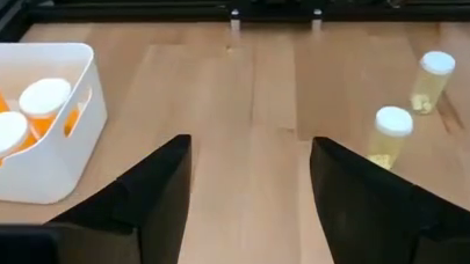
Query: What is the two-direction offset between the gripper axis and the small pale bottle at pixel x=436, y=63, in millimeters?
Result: You'd move 186 millimeters to the right and 36 millimeters down.
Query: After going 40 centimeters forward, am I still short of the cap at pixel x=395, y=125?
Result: no
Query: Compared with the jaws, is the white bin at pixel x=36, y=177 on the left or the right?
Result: Left, as far as I can tell.
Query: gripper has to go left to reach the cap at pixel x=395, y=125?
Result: no
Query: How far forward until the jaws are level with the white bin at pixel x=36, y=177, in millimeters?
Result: That'd be 163 millimeters.
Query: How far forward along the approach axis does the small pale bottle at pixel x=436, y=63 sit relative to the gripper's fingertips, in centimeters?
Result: Around 23.0 centimeters forward.
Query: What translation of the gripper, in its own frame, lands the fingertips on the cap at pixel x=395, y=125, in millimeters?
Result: Using the gripper's own axes, the move from the fingertips to the cap at pixel x=395, y=125 is 125 millimeters to the right, 69 millimeters down and 166 millimeters forward.
